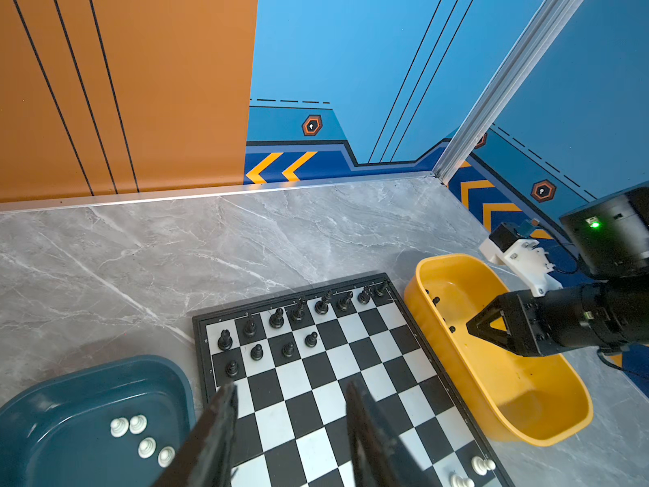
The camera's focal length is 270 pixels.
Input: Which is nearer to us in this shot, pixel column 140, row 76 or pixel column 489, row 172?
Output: pixel column 140, row 76
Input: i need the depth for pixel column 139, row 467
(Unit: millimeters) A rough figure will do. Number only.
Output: 251
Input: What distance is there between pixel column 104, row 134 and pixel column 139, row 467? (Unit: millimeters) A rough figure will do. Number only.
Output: 424
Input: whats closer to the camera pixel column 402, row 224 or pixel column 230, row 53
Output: pixel column 230, row 53
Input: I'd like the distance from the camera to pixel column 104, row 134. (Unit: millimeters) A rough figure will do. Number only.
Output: 387
